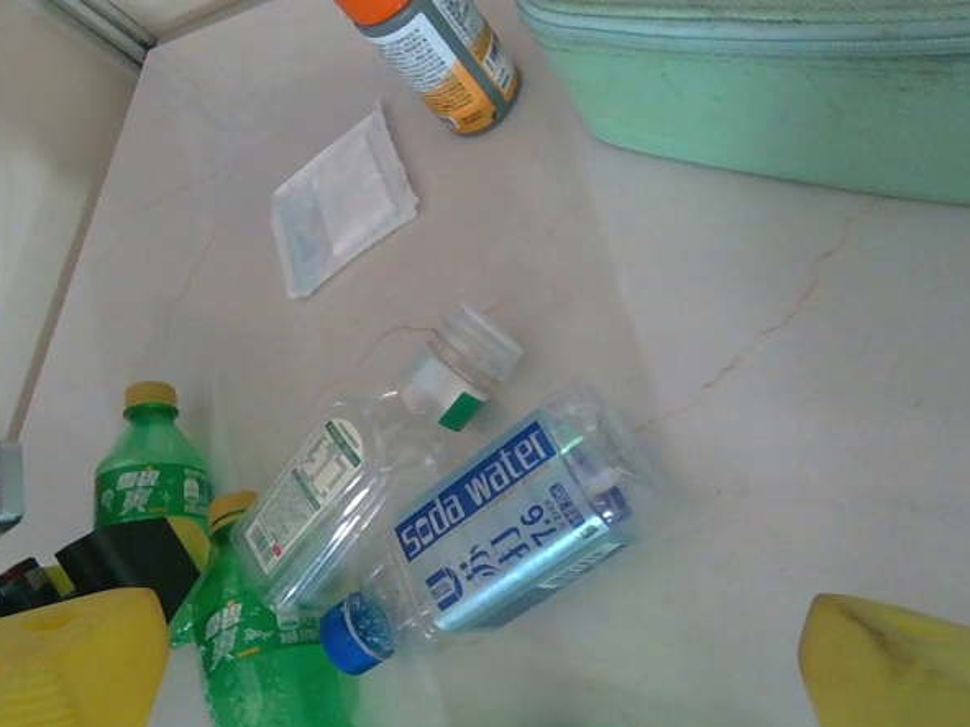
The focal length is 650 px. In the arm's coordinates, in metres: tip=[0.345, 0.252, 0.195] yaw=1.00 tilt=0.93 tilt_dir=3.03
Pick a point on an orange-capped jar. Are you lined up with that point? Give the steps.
Orange-capped jar: pixel (439, 41)
Spot straight below the gripper: (724, 620)
Offset right in the picture: about -0.089 m
Offset up in the picture: about 0.264 m
Picture right, in the arm's axes = (cos(yaw), sin(yaw)) = (cos(1.00), sin(1.00)) = (0.540, 0.841)
Picture up, in the arm's axes = (-sin(yaw), cos(yaw)) = (-0.841, 0.540)
Move = offset right * picture right + offset up * picture up = -0.089 * (0.540, 0.841) + 0.264 * (-0.841, 0.540) = (-0.270, 0.068) m
Goal = tip + move = (0.345, 0.252) + (-0.270, 0.068) = (0.075, 0.320) m
Distance to move = sqrt((-0.270)^2 + 0.068^2) = 0.278 m
Lined up (within 0.02 m)? 0.278 >= 0.02, so no
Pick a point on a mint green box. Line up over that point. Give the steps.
Mint green box: pixel (873, 97)
Spot straight below the gripper: (724, 620)
Offset right in the picture: about 0.075 m
Offset up in the picture: about 0.156 m
Picture right, in the arm's axes = (cos(yaw), sin(yaw)) = (cos(1.00), sin(1.00)) = (0.540, 0.841)
Picture up, in the arm's axes = (-sin(yaw), cos(yaw)) = (-0.841, 0.540)
Move = offset right * picture right + offset up * picture up = 0.075 * (0.540, 0.841) + 0.156 * (-0.841, 0.540) = (-0.091, 0.147) m
Goal = tip + move = (0.345, 0.252) + (-0.091, 0.147) = (0.254, 0.399) m
Distance to move = sqrt((-0.091)^2 + 0.147^2) = 0.173 m
Already lined up (within 0.02 m)? 0.173 >= 0.02, so no
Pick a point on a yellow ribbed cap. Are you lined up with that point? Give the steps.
Yellow ribbed cap: pixel (227, 507)
Spot straight below the gripper: (724, 620)
Offset right in the picture: about -0.238 m
Offset up in the picture: about 0.054 m
Picture right, in the arm's axes = (cos(yaw), sin(yaw)) = (cos(1.00), sin(1.00)) = (0.540, 0.841)
Picture up, in the arm's axes = (-sin(yaw), cos(yaw)) = (-0.841, 0.540)
Move = offset right * picture right + offset up * picture up = -0.238 * (0.540, 0.841) + 0.054 * (-0.841, 0.540) = (-0.174, -0.171) m
Goal = tip + move = (0.345, 0.252) + (-0.174, -0.171) = (0.171, 0.081) m
Distance to move = sqrt((-0.174)^2 + (-0.171)^2) = 0.244 m
Lined up (within 0.02 m)? 0.244 >= 0.02, so no
